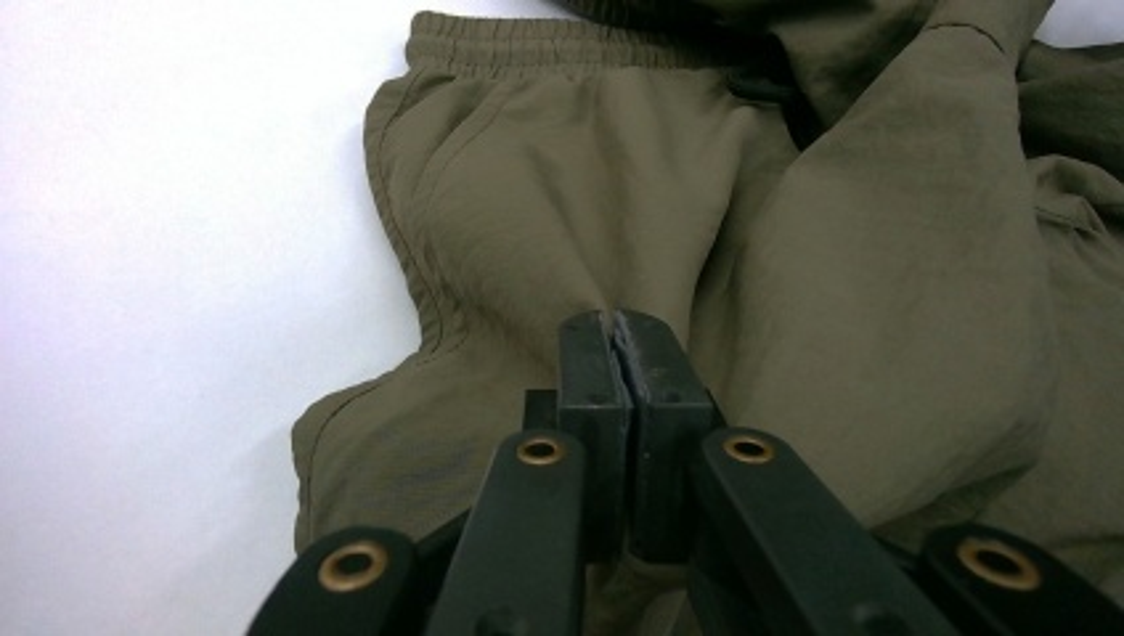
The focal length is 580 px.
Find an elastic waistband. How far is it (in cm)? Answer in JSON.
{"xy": [481, 46], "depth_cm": 24.7}
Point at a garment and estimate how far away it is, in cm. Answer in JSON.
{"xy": [876, 271], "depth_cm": 15.4}
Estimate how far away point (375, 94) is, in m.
0.227
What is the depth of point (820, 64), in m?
0.220
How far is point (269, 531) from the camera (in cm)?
15.3
